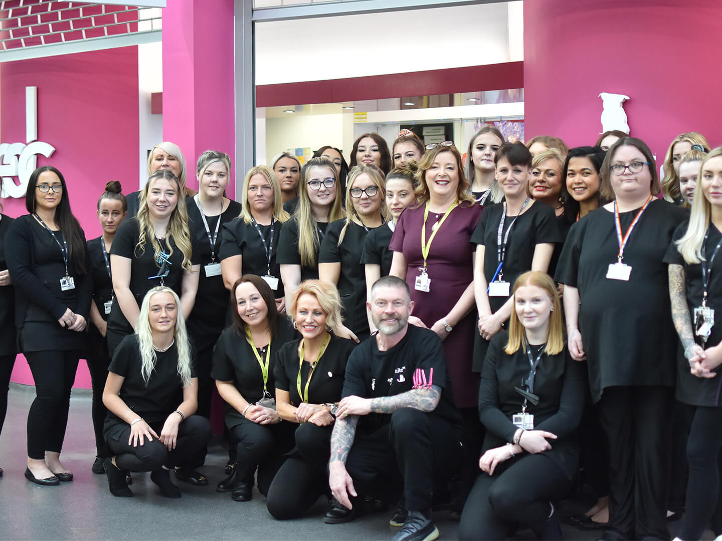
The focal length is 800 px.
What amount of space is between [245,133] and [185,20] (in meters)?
0.84

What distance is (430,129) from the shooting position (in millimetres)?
6644

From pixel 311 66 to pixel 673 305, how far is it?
4.25 m

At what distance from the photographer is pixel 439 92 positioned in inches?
263

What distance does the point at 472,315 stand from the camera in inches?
143

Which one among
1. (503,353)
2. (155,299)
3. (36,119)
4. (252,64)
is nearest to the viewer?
(503,353)

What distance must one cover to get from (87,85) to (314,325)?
405 cm

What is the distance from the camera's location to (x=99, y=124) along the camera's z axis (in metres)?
6.61

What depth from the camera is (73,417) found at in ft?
19.6

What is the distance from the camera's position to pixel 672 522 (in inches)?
136

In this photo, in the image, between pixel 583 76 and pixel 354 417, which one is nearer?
pixel 354 417

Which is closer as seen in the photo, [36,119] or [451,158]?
[451,158]

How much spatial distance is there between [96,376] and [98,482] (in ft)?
1.95

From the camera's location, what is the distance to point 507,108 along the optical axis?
6.48m

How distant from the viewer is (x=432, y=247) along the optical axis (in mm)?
3622

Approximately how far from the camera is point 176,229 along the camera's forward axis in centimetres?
421

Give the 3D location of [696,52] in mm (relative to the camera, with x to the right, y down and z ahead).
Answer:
(1665, -1082, 3934)

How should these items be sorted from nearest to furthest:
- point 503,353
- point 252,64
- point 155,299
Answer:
point 503,353
point 155,299
point 252,64

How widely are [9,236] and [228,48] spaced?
205 centimetres

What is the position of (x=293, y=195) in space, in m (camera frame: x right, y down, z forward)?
(-0.40, -0.44, 4.67)

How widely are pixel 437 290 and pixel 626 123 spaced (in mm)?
1398

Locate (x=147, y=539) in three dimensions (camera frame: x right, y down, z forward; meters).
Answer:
(-0.88, 1.10, 3.29)

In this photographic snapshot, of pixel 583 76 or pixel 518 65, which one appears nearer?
pixel 583 76
